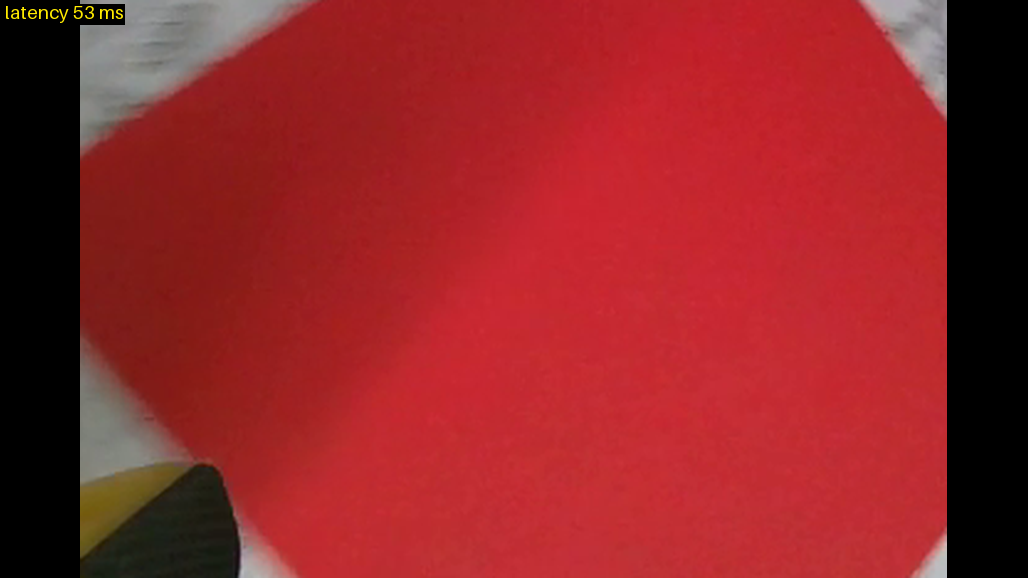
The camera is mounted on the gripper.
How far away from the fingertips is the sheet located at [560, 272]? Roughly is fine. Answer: About 12 cm.
